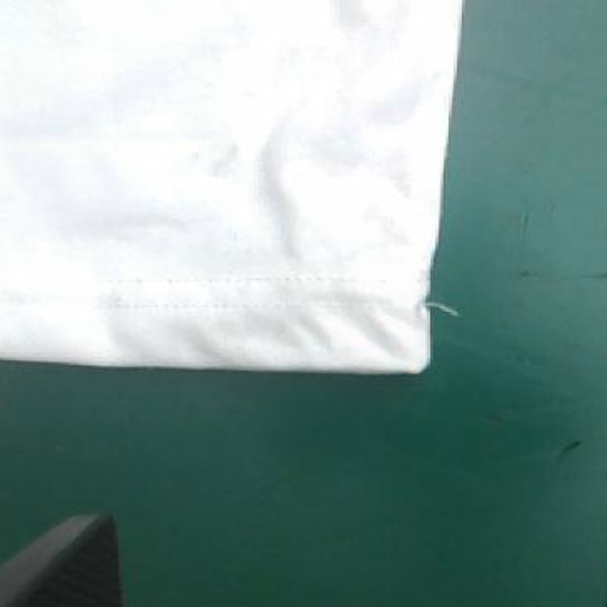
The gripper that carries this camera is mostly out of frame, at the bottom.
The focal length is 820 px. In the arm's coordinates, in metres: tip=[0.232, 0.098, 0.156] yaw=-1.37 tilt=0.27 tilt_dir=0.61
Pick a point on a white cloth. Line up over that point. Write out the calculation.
White cloth: pixel (89, 182)
Going straight down, the gripper lands at: (396, 458)
Gap right in the picture ≈ -0.073 m
Gap up in the picture ≈ 0.063 m
Picture right, in the arm's axes = (cos(yaw), sin(yaw)) = (cos(-1.37), sin(-1.37)) = (0.199, -0.980)
Picture up, in the arm's axes = (-sin(yaw), cos(yaw)) = (0.980, 0.199)
Move = gap right × picture right + gap up × picture up = -0.073 × (0.199, -0.980) + 0.063 × (0.980, 0.199) = (0.047, 0.084) m
Target = tip + move = (0.232, 0.098) + (0.047, 0.084) = (0.279, 0.182) m
Length of the move = √(0.047² + 0.084²) = 0.096 m
Lined up before the move (within 0.02 m)? 0.096 ≥ 0.02, so no
